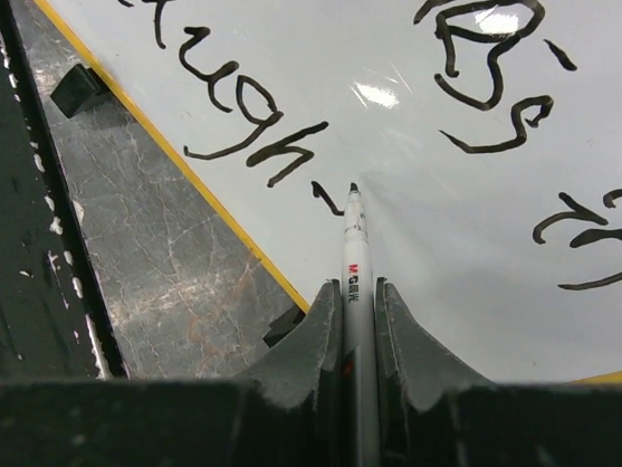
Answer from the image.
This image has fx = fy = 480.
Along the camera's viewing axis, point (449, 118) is 164 mm out.
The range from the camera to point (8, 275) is 267 mm.
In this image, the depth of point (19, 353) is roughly 271 mm.
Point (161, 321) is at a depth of 274 mm.
